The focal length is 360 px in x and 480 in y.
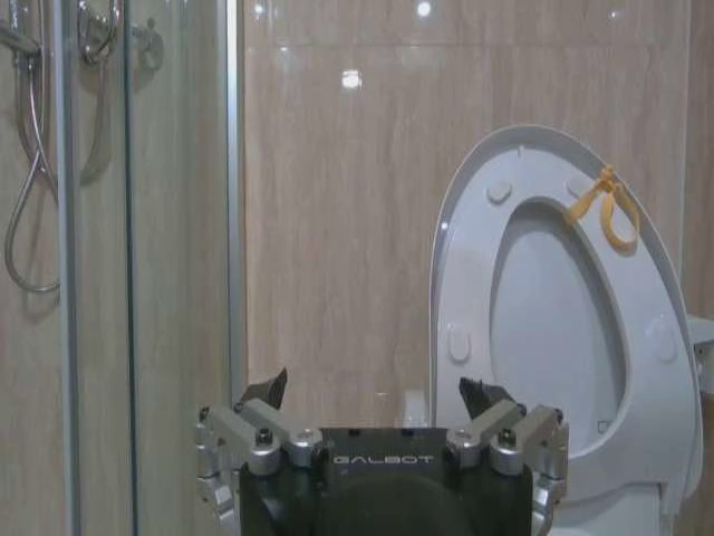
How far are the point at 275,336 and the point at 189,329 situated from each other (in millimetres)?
219

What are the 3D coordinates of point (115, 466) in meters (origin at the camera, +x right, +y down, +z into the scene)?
(-0.326, 0.189, 0.477)

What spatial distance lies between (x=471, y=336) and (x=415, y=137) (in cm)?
44.7

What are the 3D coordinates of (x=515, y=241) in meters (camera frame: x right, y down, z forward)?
(0.258, -0.043, 0.601)

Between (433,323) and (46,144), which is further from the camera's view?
(46,144)

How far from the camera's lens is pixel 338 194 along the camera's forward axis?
860 mm

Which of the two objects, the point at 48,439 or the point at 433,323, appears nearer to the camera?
the point at 433,323

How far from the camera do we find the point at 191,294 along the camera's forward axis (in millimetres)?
694

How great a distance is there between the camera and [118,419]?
18.87 inches

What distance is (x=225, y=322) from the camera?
0.82 metres

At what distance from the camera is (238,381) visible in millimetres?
847

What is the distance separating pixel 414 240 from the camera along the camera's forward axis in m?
0.86

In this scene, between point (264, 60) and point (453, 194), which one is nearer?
point (453, 194)

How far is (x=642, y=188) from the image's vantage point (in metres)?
0.84

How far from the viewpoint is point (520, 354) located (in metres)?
0.59

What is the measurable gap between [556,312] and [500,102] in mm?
432
